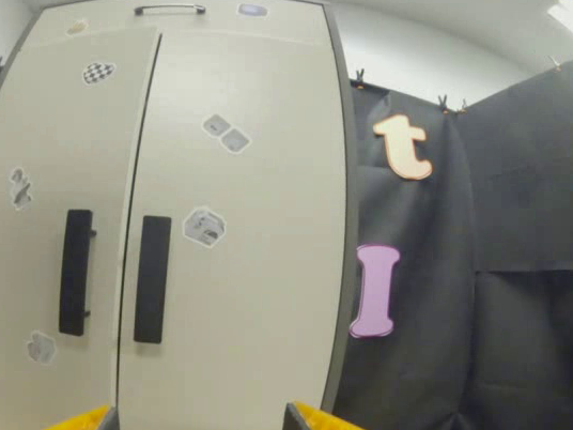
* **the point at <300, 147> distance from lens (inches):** 16.2
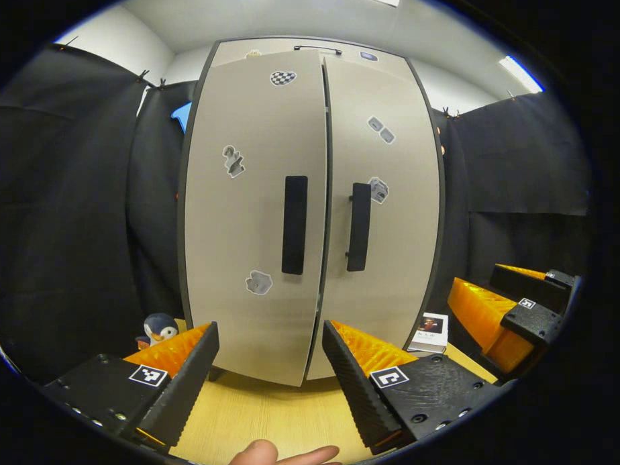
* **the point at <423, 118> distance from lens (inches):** 12.8
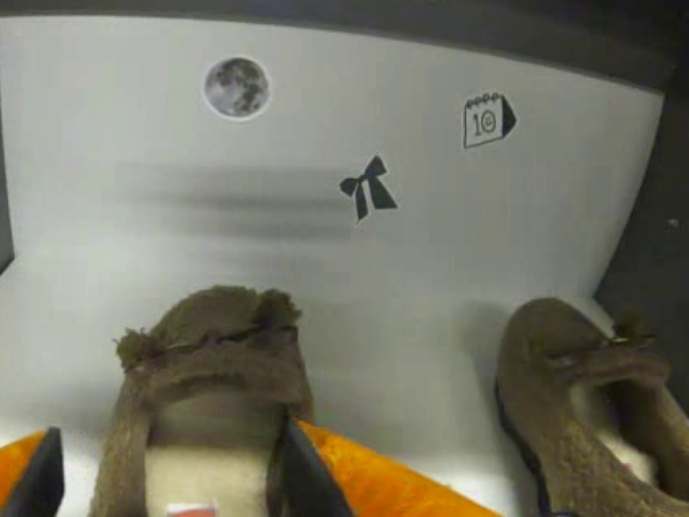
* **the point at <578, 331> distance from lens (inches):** 10.6
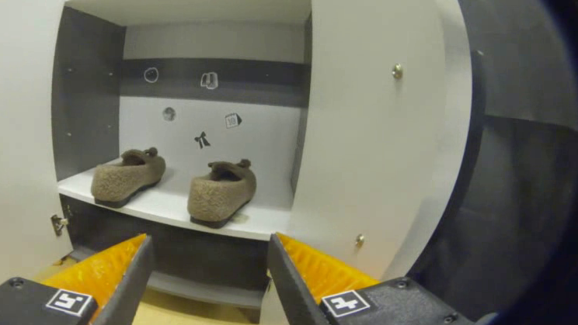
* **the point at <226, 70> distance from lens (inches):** 22.7
